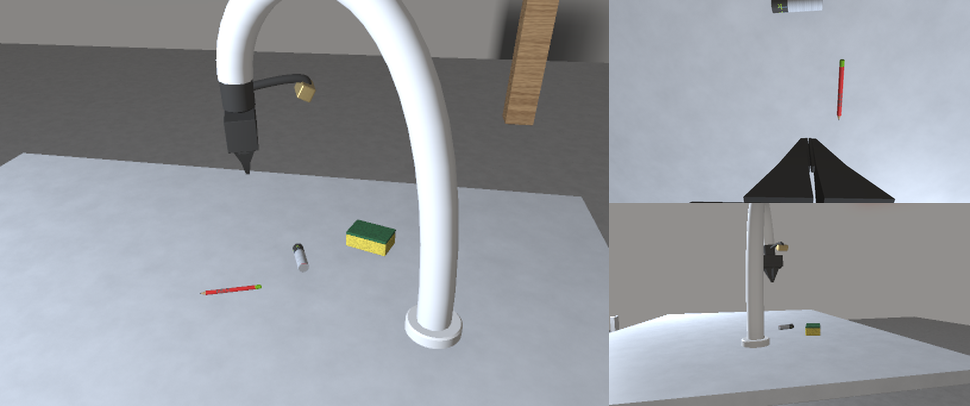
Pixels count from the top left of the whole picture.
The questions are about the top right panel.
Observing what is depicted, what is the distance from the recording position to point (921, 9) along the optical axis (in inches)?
11.62

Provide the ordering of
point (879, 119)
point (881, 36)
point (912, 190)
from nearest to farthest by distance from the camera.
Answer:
point (881, 36) < point (879, 119) < point (912, 190)

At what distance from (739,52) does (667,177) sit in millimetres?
354

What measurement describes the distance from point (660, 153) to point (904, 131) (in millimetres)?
494

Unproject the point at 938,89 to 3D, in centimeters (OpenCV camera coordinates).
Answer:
(24.3, -2.0, 34.3)

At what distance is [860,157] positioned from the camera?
41.5 cm

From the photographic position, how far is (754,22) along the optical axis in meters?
0.320

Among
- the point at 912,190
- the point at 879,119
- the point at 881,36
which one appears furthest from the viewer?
the point at 912,190

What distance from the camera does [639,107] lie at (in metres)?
0.405

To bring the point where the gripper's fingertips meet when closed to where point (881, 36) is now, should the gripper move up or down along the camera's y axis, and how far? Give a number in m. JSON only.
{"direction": "up", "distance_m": 0.126}

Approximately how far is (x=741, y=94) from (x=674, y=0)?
0.174 m

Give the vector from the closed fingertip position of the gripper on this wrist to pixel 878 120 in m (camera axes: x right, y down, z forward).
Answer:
(0.145, 0.004, 0.220)

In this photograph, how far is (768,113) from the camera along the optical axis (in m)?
0.388

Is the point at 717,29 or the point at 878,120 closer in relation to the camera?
the point at 717,29

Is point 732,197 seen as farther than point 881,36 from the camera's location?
Yes

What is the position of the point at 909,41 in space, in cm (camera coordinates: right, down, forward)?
(17.9, -8.9, 31.5)

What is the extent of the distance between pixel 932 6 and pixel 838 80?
0.163 m

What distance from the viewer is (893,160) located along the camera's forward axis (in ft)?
1.349

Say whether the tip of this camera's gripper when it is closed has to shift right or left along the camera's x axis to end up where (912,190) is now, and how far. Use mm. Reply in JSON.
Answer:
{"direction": "right", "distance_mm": 245}

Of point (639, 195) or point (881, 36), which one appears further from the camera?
point (639, 195)

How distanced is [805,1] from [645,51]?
0.278 meters

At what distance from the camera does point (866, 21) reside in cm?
30.7

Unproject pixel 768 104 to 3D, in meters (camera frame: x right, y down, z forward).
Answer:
(-0.038, 0.006, 0.380)

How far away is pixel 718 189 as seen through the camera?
487mm

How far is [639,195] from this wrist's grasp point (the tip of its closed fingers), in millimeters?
566

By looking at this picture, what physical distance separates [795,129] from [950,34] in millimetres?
284

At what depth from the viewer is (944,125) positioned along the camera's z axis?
0.370 metres
